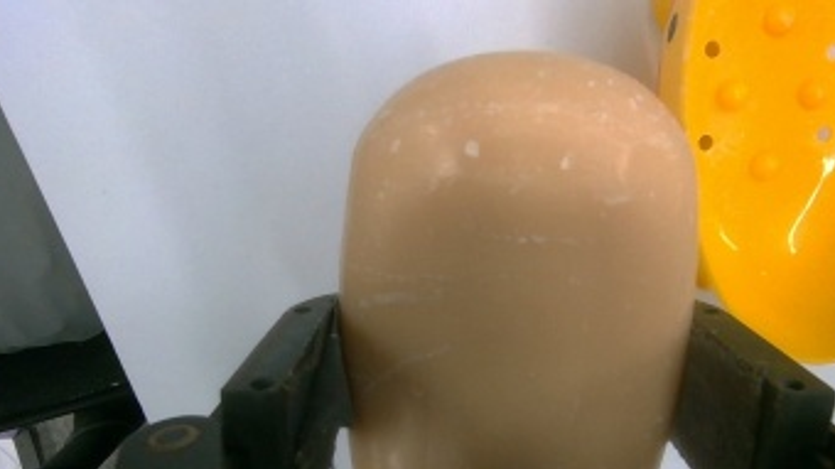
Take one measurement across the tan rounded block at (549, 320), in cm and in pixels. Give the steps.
Actual span ≈ 5.2 cm
Edge pixels: (345, 320), (688, 320)
Span in the image = 688 - 345 = 343 px
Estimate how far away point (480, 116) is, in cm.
6.6
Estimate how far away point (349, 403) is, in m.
0.089
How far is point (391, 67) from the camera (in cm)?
16.3
